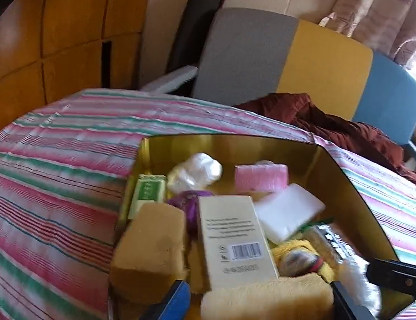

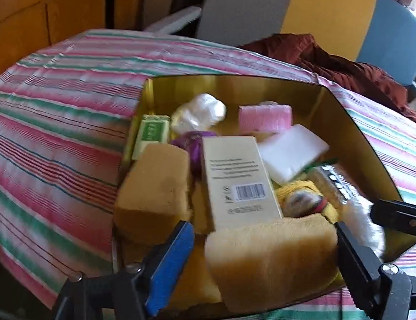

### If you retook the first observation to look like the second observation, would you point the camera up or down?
Down

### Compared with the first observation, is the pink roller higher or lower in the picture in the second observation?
Higher

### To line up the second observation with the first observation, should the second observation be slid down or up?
Down

